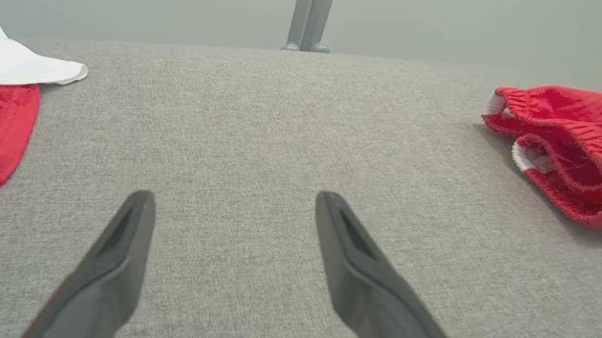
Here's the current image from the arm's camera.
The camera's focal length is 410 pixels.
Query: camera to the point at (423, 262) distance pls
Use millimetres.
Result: 217 mm.
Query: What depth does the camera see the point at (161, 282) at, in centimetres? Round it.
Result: 17 cm.
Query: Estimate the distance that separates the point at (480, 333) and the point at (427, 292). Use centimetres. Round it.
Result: 3 cm.
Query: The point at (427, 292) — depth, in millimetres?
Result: 203 mm.
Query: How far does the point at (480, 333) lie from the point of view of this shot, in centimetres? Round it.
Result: 19 cm.
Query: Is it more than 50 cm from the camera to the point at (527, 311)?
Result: No.
